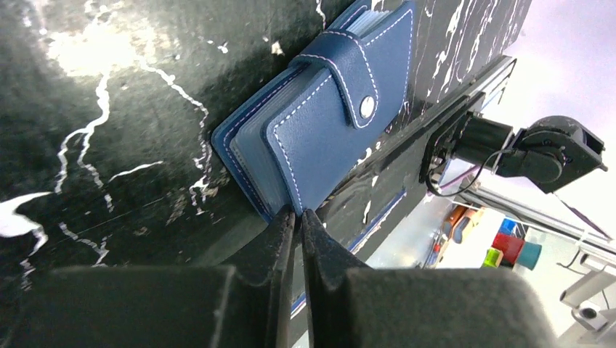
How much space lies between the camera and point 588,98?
548 mm

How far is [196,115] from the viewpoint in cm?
10.7

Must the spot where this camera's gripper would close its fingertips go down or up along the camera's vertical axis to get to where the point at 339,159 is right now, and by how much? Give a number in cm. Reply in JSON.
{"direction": "up", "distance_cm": 2.6}

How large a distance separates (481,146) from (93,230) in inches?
16.80

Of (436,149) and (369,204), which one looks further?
(436,149)

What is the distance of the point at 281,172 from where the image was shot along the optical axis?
0.381 feet

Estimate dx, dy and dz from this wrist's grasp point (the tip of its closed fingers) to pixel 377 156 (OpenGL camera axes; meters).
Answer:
(0.064, 0.035, -0.108)

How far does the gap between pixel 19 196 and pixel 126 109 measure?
3.3 cm

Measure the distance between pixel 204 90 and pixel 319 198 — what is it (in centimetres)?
6.9

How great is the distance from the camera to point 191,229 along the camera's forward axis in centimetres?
12.7

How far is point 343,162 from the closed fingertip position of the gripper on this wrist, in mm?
33

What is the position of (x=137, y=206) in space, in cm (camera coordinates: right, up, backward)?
(-5.5, -1.0, -10.3)

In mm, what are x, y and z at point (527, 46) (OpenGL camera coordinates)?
(413, 241, -569)

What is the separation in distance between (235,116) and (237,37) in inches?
1.06

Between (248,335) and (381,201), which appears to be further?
(381,201)

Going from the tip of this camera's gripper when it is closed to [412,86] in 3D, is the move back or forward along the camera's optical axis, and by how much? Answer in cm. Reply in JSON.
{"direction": "forward", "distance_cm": 10.1}

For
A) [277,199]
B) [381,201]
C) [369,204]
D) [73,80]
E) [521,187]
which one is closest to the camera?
[73,80]

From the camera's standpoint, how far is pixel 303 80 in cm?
11.8

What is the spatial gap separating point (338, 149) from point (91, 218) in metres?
0.10

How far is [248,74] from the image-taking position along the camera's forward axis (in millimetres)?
117

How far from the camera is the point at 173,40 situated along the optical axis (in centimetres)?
9.1

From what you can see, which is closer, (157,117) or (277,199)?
(157,117)

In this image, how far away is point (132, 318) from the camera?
3.0 cm

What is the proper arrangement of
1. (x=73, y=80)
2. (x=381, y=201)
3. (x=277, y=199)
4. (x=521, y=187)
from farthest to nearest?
(x=521, y=187) → (x=381, y=201) → (x=277, y=199) → (x=73, y=80)

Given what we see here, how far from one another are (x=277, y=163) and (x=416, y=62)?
177mm

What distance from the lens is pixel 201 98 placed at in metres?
0.11

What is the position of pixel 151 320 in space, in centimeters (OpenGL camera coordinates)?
(-1.5, -1.4, -3.0)
